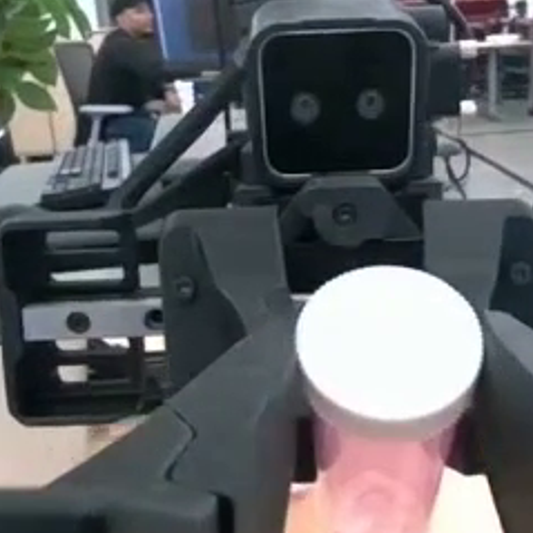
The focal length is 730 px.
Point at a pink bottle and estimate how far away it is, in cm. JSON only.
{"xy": [386, 328], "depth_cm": 10.2}
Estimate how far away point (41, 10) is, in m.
0.482
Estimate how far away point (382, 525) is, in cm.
11.7
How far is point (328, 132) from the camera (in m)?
0.204
